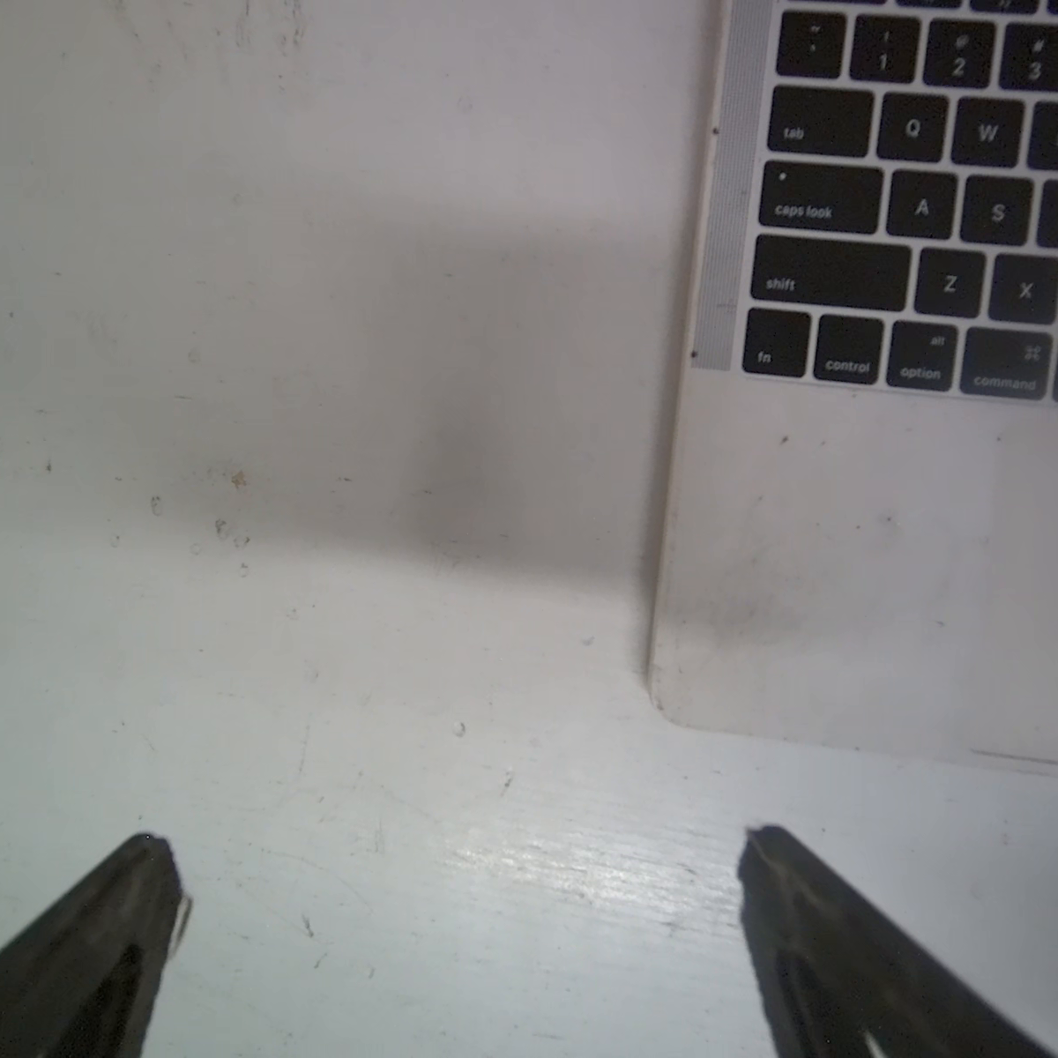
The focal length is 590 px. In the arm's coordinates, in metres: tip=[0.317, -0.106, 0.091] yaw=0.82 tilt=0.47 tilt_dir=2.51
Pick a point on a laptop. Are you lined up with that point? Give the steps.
Laptop: at (990, 523)
Where the gripper would land: (479, 700)
Error right in the image ≈ 0.138 m
Error up in the image ≈ 0.049 m
Image right, in the arm's axes = (cos(yaw), sin(yaw)) = (cos(0.82), sin(0.82)) = (0.682, 0.731)
Image up, in the arm's axes = (-sin(yaw), cos(yaw)) = (-0.731, 0.682)
Move = error right × image right + error up × image up = 0.138 × (0.682, 0.731) + 0.049 × (-0.731, 0.682) = (0.058, 0.134) m
Goal = tip + move = (0.317, -0.106) + (0.058, 0.134) = (0.375, 0.028) m
Length of the move = √(0.058² + 0.134²) = 0.146 m
Lined up (within 0.02 m)? 0.146 ≥ 0.02, so no
